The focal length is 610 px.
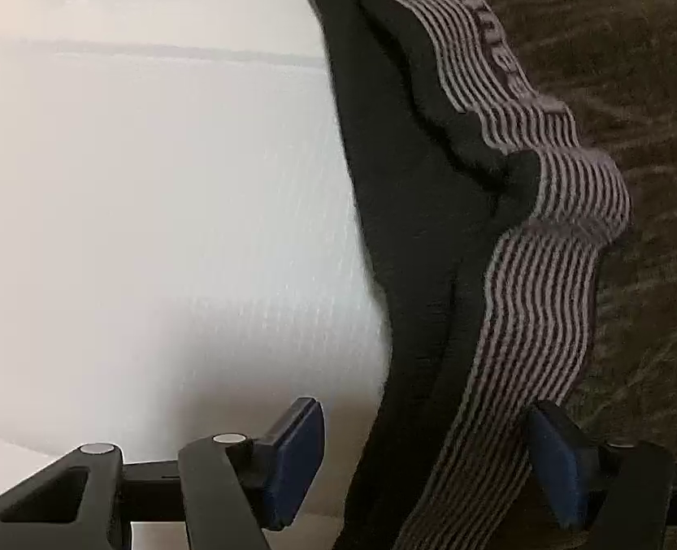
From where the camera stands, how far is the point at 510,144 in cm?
17.3

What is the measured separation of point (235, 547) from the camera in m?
0.071

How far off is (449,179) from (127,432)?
120 millimetres

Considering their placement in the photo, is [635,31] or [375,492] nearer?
[375,492]

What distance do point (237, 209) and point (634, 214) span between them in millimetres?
122

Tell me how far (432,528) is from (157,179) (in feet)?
0.414

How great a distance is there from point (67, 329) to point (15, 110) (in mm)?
79

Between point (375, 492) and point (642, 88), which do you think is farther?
point (642, 88)

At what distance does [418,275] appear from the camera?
169 millimetres

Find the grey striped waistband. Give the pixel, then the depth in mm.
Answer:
(527, 148), 171 mm

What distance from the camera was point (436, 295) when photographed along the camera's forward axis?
0.166m

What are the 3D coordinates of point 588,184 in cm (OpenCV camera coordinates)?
(7.4, -2.7, 16.9)

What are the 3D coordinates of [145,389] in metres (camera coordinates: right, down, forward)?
(-0.056, 0.032, 0.166)

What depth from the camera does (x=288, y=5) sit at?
19.0 cm

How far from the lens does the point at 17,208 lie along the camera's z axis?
0.578ft

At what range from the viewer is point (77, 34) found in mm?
189

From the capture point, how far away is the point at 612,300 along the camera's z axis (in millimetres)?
168

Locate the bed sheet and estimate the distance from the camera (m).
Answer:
(39, 130), 0.181 m
